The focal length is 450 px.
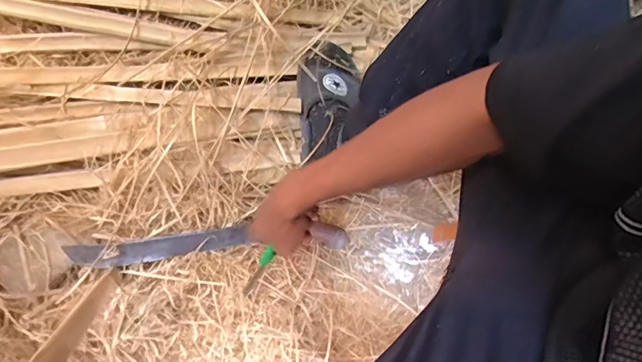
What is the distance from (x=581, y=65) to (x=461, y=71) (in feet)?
0.771

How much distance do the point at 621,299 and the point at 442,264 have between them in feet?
1.626

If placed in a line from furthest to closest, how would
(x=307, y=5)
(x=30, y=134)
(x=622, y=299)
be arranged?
(x=307, y=5)
(x=30, y=134)
(x=622, y=299)

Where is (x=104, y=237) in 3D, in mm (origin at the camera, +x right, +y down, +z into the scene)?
(-326, 86, 685)

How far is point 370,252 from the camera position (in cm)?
77.7

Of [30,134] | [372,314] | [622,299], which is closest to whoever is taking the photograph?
[622,299]

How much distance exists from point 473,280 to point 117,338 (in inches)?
21.12

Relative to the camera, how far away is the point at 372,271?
76.6 cm

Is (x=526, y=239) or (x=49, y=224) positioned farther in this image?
(x=49, y=224)

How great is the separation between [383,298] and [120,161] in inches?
18.15

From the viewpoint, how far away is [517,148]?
1.126ft

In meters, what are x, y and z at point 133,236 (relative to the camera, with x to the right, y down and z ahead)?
(-0.282, 0.083, 0.684)

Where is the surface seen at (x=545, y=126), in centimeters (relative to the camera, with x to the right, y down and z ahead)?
(15.0, -3.6, 30.4)

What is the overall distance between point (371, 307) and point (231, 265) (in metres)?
0.239

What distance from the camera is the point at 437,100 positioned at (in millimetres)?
363

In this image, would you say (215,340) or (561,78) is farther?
(215,340)

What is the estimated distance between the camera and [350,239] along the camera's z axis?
2.554 feet

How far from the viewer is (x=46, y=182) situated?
2.231 feet

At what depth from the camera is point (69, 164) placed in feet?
2.217

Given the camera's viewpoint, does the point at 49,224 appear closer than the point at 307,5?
Yes

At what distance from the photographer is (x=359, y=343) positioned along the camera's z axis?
72.5 cm

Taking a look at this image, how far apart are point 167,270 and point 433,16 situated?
508 millimetres

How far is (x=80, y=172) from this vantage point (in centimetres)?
68.4
